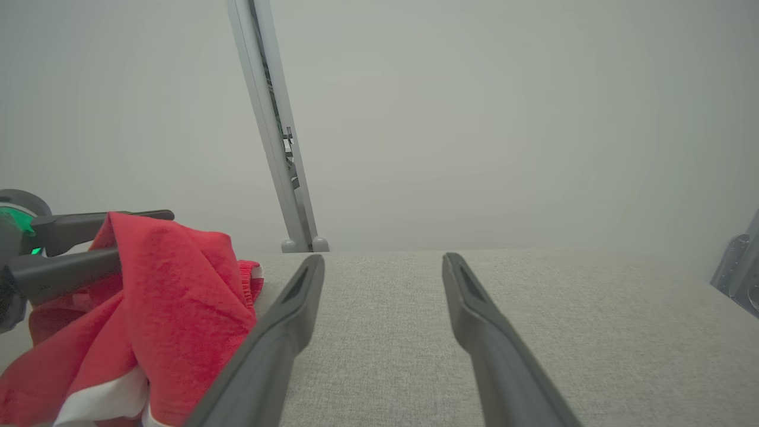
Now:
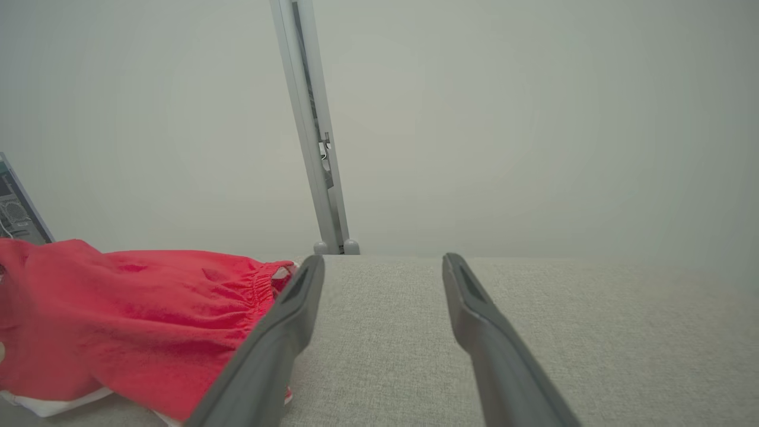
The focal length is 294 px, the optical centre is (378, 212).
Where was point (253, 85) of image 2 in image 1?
[210, 81]
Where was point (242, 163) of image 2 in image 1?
[202, 162]
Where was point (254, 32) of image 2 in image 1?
[208, 26]
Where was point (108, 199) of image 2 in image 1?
[61, 204]
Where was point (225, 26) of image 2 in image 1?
[177, 21]
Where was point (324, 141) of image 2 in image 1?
[287, 137]
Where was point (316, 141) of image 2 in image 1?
[280, 138]
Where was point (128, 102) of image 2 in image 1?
[77, 101]
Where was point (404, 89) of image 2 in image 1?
[365, 85]
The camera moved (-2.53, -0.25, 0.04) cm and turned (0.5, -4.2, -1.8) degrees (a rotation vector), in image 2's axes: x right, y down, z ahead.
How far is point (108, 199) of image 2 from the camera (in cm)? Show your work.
In image 1: (61, 204)
Lens distortion: too large to triangulate
Depth ≈ 79.0 cm
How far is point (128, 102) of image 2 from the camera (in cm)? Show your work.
In image 1: (77, 101)
Lens distortion: too large to triangulate
Depth ≈ 65.8 cm
